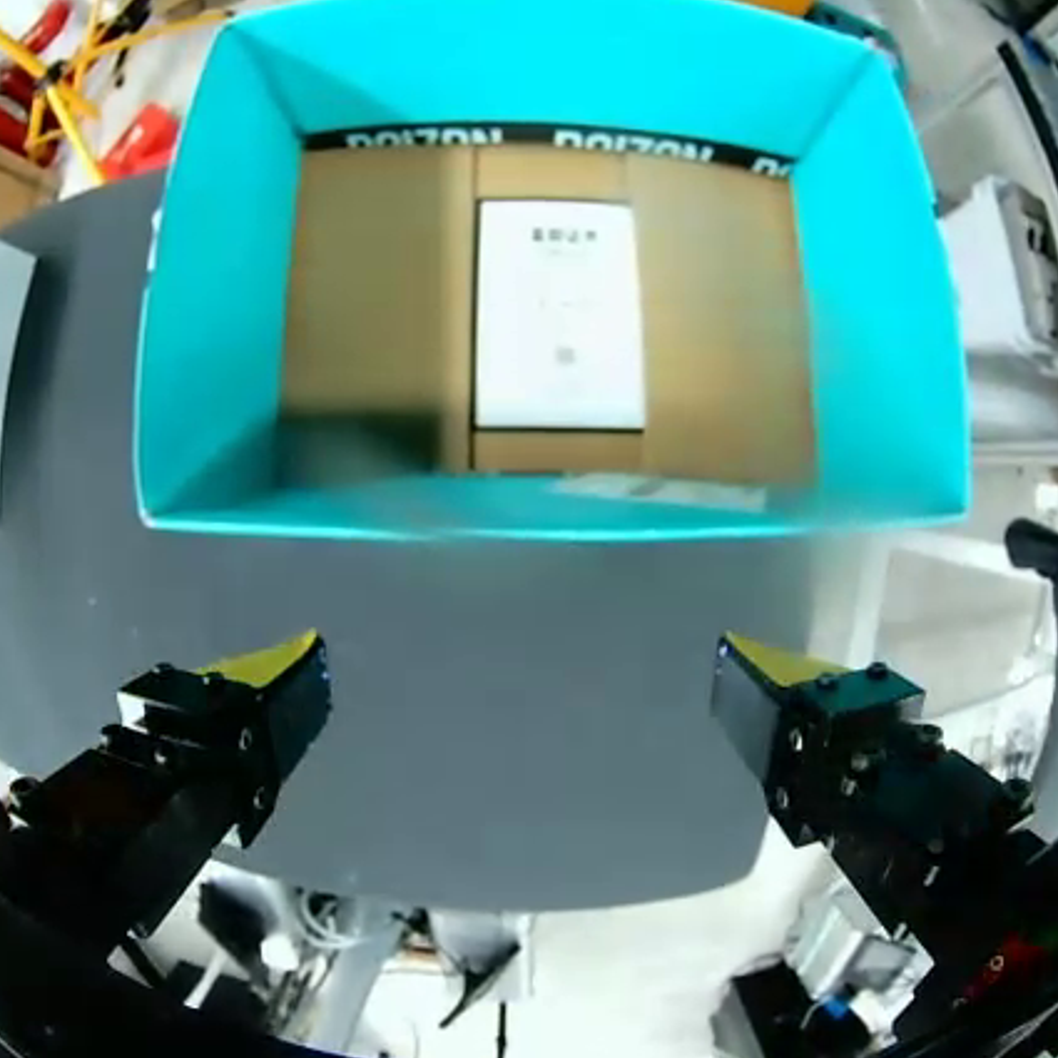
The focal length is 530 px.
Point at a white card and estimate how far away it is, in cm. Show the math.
Position in the image: (556, 314)
Edge pixels: (476, 314), (641, 314)
Apparent size = 641 − 476 = 165 px
Real size ≈ 11.2 cm
Depth = focal length × real size / apparent size = 530 × 11.2 / 165 = 36.0 cm
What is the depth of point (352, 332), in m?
0.344
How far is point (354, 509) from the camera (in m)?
0.222
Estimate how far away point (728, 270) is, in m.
0.344
